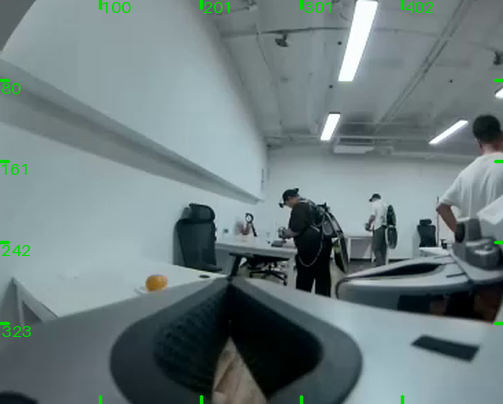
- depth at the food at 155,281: 0.8 m
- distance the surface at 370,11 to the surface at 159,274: 2.6 m
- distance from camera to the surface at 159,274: 1.0 m
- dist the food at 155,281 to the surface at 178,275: 0.3 m
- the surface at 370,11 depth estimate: 1.3 m
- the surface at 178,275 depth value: 1.0 m
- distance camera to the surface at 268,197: 5.6 m
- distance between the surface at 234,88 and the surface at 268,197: 3.4 m
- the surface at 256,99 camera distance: 3.5 m
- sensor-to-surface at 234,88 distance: 2.5 m
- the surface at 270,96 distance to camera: 3.4 m
